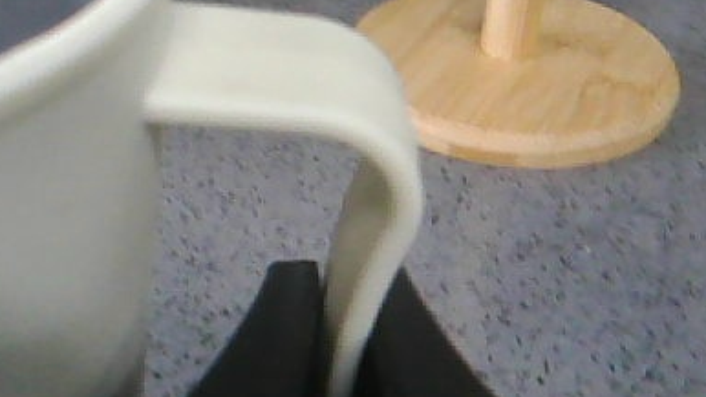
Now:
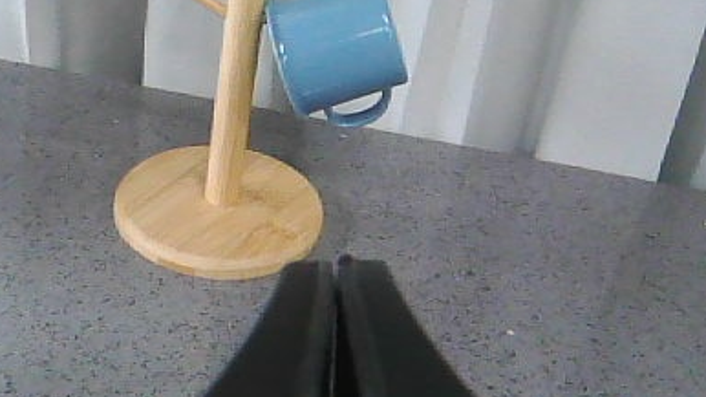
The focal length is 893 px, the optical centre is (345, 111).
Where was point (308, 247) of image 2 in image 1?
[673, 107]
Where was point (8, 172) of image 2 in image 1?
hidden
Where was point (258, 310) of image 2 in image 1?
[645, 209]
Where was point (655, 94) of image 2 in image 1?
out of view
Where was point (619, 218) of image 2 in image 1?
out of view
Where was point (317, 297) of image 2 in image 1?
on the gripper
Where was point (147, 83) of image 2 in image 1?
out of view
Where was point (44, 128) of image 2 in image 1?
out of view
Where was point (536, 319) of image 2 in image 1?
out of view
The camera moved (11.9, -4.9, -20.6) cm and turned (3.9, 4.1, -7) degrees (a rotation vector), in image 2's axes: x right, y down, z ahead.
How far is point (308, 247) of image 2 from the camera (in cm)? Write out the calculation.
Same point in image 1: (673, 107)
Lens distortion: small
Corrected for the turn = (673, 107) rotated by (-3.9, -4.1, 7) degrees = (598, 203)
Disparity in x = 598 - 308 = 290 px
Pixels from centre = 598 - 345 = 253 px
Depth = (focal length * move right - pixels from centre * move ahead) / disparity = (893 * 11.9 - 253 * (-20.6)) / 290 = (10626.7 - (-5211.8)) / 290 = 15838.5 / 290 = 54.6 cm
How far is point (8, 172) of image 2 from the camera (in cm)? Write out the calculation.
Same point in image 1: hidden, so can't triangulate
Depth ≈ 57.3 cm
